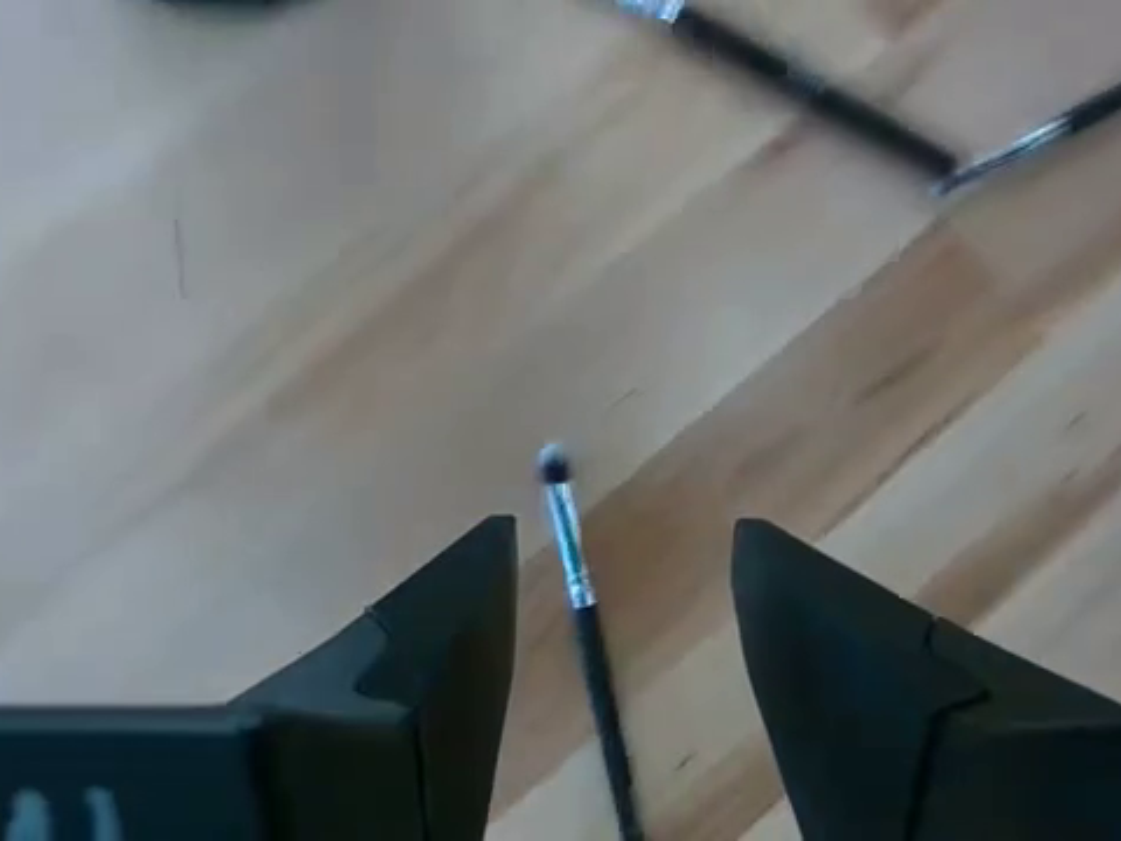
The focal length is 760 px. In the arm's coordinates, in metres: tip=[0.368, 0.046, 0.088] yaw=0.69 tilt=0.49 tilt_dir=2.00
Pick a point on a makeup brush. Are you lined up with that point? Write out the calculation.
Makeup brush: pixel (554, 468)
Spot straight below the gripper: (567, 546)
Error right in the image ≈ -0.003 m
Error up in the image ≈ 0.020 m
Image right, in the arm's axes = (cos(yaw), sin(yaw)) = (cos(0.69), sin(0.69)) = (0.771, 0.637)
Image up, in the arm's axes = (-sin(yaw), cos(yaw)) = (-0.637, 0.771)
Move = error right * image right + error up * image up = -0.003 * (0.771, 0.637) + 0.020 * (-0.637, 0.771) = (-0.015, 0.014) m
Goal = tip + move = (0.368, 0.046) + (-0.015, 0.014) = (0.353, 0.060) m
Distance to move = sqrt((-0.015)^2 + 0.014^2) = 0.021 m
Lined up (within 0.02 m)? 0.021 >= 0.02, so no
